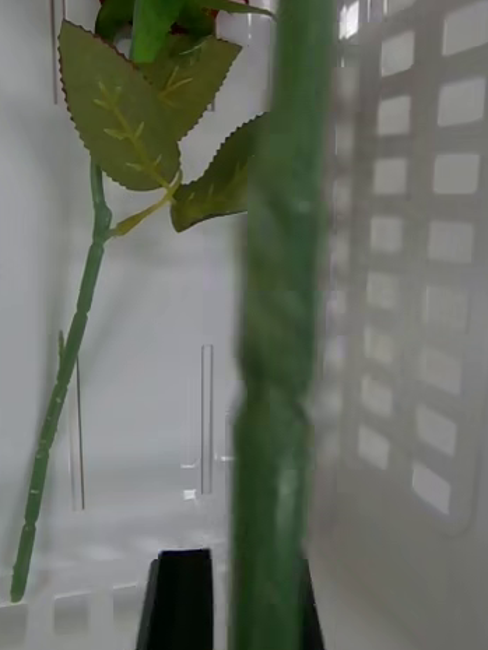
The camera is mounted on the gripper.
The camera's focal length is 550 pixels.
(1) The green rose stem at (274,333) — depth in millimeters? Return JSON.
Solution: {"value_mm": 246}
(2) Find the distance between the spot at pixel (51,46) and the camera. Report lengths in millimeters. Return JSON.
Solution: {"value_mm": 203}
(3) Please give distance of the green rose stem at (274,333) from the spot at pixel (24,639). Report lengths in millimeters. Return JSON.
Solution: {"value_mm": 166}
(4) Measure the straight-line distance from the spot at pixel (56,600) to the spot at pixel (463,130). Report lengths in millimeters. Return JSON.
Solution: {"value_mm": 256}
